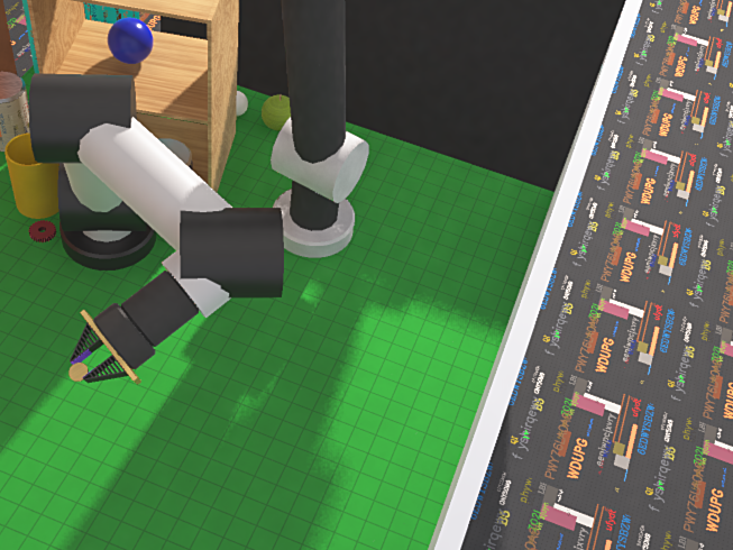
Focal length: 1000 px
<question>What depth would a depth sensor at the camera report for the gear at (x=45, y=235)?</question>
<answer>1.48 metres or so.</answer>
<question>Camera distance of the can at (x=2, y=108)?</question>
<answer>1.52 metres.</answer>
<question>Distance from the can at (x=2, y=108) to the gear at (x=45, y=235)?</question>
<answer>Approximately 0.21 metres.</answer>
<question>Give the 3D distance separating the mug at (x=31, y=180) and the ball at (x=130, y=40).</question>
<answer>0.25 metres</answer>
